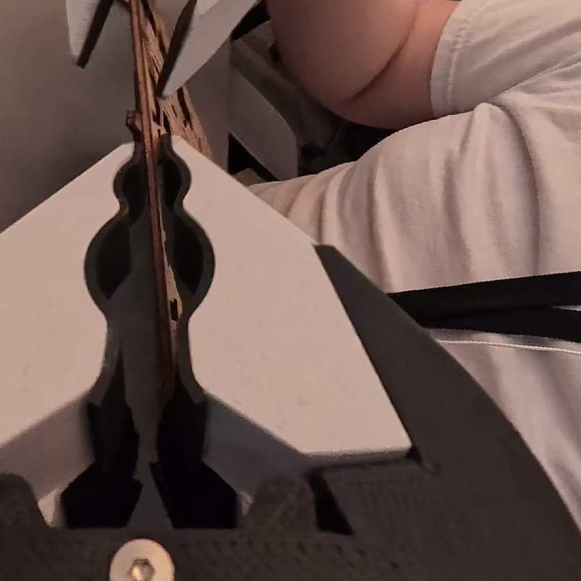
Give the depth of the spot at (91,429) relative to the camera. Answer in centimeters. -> 7.2 centimeters
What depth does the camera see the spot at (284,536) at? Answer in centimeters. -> 5.9 centimeters
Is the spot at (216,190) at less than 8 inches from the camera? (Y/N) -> Y
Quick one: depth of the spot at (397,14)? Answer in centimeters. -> 38.2 centimeters
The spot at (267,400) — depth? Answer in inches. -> 2.9 inches
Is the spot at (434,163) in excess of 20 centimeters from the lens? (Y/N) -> Y
